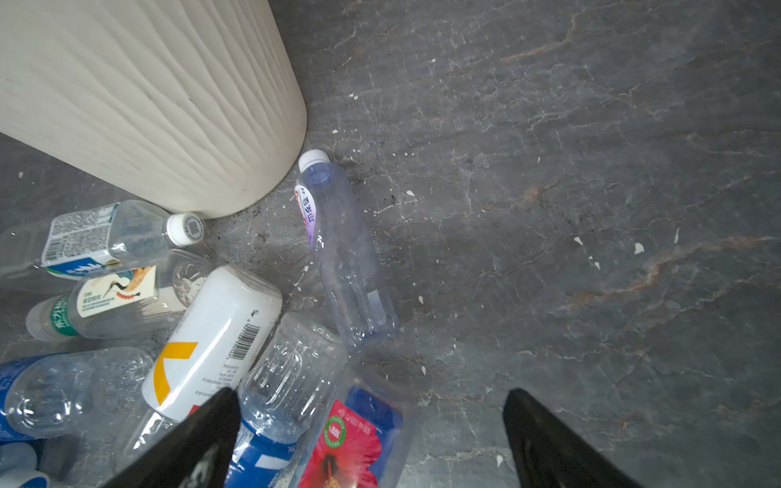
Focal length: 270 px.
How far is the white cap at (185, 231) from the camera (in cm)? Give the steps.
Actual span: about 3.0 cm
Edges: (183, 213), (187, 245)
Apparent span = sqrt((187 - 183)^2 + (245 - 213)^2) = 32 px
Depth = focal length * actual span / apparent span = 270 * 3.0 / 32 = 25.3 cm
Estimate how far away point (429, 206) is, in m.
0.283
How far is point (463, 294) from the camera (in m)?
0.250
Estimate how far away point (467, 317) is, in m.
0.243
